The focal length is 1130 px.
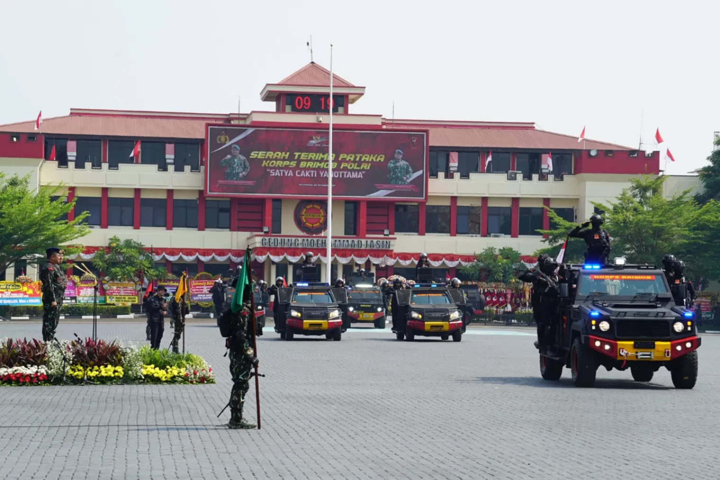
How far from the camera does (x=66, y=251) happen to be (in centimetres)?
5991

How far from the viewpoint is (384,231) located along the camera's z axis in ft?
237

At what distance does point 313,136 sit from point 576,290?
4980 centimetres

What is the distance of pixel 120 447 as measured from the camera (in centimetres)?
1198

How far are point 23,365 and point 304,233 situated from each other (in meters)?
52.9

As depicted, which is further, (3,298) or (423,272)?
(3,298)

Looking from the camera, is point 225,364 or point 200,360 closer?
point 200,360

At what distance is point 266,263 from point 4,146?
17380mm

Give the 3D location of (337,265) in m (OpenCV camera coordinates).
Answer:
(-1.41, 1.61, 70.44)

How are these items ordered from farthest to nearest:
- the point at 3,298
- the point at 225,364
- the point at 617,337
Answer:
the point at 3,298, the point at 225,364, the point at 617,337

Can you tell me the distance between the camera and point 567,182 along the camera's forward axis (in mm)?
74062

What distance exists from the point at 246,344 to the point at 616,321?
7883mm

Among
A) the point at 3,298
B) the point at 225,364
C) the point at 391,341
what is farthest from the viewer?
the point at 3,298

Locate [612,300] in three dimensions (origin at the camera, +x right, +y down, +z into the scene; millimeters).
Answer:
(4531, 1074, 20203)

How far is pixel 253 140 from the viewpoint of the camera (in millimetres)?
68875

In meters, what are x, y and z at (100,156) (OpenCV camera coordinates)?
(-16.49, -5.27, 71.50)

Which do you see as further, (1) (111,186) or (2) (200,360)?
(1) (111,186)

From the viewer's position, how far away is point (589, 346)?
19.2 meters

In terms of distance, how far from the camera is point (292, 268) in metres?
70.0

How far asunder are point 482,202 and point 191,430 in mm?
61893

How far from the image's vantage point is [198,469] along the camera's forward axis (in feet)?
34.7

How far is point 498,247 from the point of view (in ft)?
241

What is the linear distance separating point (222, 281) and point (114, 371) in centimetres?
3232
